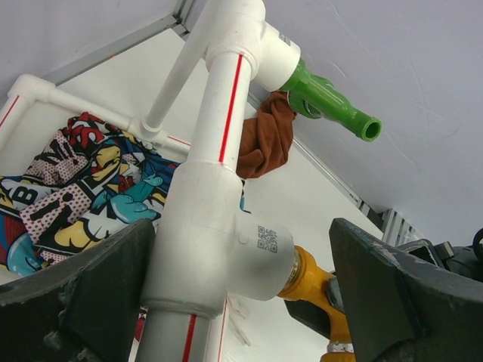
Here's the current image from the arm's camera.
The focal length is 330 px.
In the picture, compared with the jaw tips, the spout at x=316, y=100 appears higher.
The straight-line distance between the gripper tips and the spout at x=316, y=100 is 14.1 cm.
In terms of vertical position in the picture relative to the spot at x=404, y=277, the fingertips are further up.
